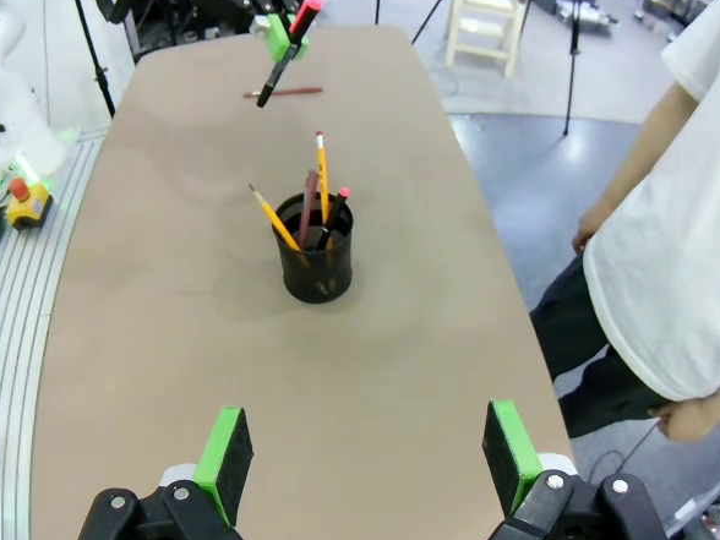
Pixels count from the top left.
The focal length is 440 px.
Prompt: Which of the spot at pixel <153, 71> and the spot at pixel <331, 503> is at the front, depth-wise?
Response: The spot at pixel <331, 503>.

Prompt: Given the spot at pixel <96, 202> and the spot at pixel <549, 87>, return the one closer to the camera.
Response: The spot at pixel <96, 202>.

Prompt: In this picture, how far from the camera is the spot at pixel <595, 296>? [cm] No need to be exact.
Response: 65 cm.

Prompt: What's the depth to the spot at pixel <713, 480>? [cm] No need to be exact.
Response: 116 cm.

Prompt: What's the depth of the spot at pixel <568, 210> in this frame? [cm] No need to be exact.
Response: 194 cm.

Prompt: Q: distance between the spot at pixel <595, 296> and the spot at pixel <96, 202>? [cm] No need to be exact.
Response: 80 cm.

